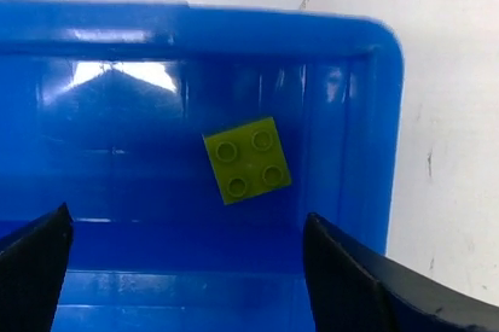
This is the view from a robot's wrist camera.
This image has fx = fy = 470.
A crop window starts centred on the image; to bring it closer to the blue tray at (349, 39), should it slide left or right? right
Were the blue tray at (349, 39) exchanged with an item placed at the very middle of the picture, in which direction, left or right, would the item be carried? right
